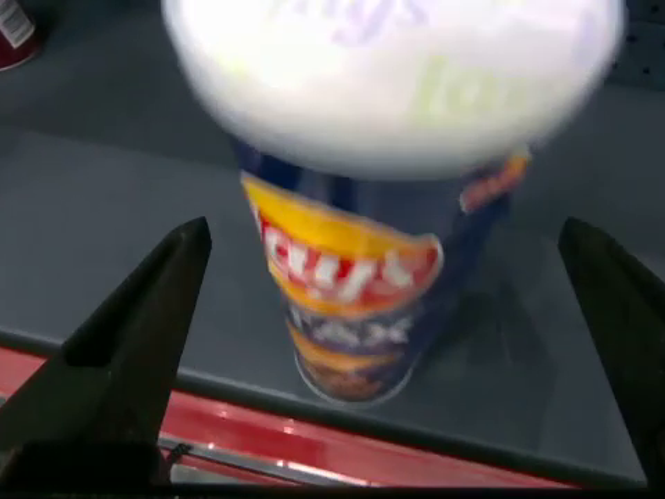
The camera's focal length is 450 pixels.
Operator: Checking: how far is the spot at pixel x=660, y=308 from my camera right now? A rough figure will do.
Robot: The camera is 3 inches from the spot at pixel x=660, y=308.
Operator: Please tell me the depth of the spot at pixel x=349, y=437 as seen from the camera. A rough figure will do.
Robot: Roughly 9 inches.
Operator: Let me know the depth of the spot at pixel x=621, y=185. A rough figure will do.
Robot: The spot at pixel x=621, y=185 sits about 12 inches away.
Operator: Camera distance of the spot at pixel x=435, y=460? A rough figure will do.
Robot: About 9 inches from the camera.
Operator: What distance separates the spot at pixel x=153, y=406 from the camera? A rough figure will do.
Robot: I'd estimate 4 inches.
